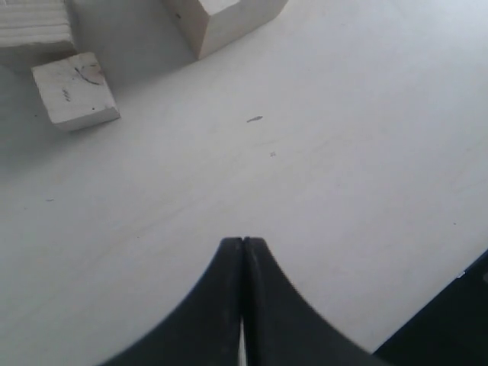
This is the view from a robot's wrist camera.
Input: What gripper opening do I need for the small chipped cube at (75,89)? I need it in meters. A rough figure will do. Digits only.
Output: 0.04
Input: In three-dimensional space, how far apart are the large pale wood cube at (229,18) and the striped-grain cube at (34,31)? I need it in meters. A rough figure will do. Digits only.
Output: 0.12
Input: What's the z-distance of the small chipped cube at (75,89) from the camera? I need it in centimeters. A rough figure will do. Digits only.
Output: 24
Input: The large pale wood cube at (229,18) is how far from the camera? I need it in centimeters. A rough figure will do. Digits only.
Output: 25
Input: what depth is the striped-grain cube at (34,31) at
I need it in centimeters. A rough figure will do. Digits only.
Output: 23
